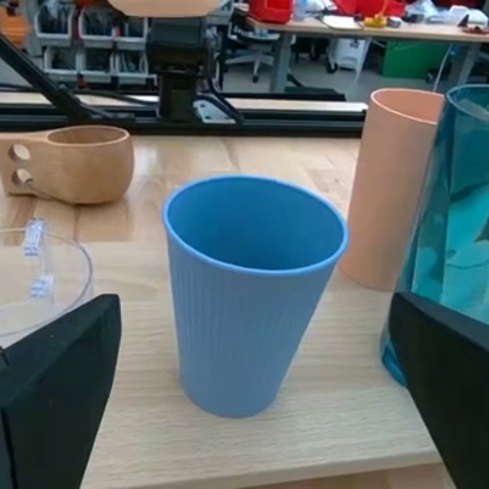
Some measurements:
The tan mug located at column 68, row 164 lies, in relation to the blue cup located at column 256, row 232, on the left side of it in the image.
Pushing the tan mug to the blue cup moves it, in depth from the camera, closer
